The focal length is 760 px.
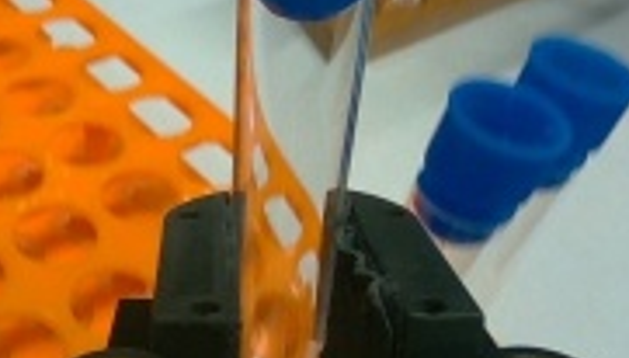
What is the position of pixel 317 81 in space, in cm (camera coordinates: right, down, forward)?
(0.0, -0.9, 7.0)

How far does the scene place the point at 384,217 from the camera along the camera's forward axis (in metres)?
0.098

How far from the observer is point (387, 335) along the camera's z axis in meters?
0.078

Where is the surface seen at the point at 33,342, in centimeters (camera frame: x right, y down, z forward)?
(-5.5, 3.2, 13.9)

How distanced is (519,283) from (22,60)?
169 mm

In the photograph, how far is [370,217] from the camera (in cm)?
9.8

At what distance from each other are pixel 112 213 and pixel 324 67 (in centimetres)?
10.9

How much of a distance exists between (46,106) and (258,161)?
134 mm

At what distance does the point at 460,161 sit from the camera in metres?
0.102

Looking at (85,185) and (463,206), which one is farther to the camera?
(85,185)

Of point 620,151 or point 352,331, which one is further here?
point 620,151

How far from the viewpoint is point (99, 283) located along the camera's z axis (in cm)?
15.2

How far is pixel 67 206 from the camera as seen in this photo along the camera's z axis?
0.164 meters

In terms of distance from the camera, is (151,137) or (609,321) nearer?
(151,137)

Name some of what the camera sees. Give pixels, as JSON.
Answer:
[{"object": "clear blue-capped test tube", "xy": [304, 78]}]

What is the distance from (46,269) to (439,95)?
0.214 meters

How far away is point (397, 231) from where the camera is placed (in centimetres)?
9.4

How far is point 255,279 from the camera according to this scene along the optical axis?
8.2 centimetres
